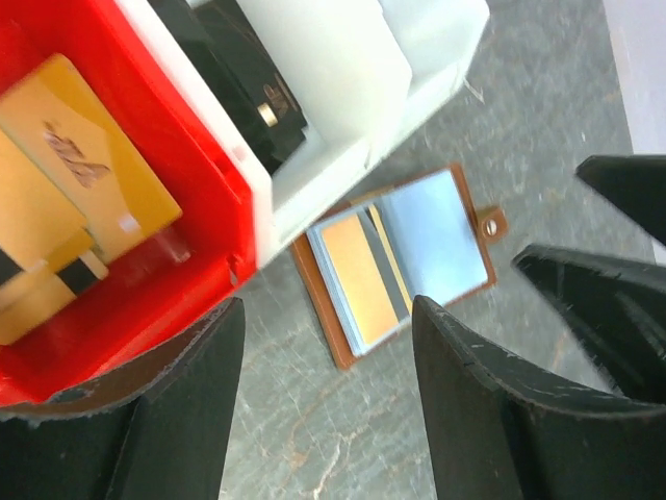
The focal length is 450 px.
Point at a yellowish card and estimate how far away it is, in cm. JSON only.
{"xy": [51, 115], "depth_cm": 20.2}
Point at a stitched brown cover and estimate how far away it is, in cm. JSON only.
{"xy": [489, 224], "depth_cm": 34.8}
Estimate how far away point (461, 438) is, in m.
0.092
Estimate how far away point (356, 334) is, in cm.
30.2
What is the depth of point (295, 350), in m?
0.288
